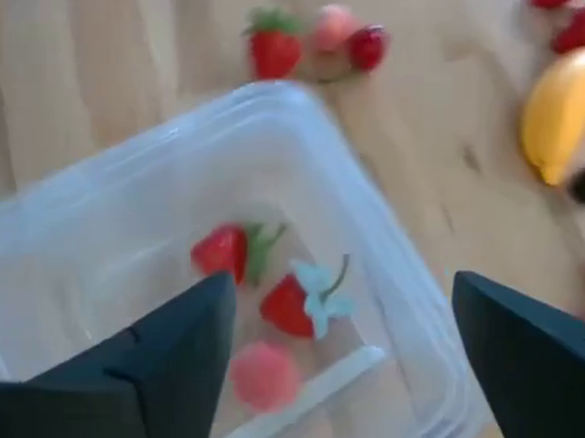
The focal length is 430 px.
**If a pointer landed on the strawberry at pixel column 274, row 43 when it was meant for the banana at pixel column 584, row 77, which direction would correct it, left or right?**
right

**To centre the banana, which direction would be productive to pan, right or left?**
right

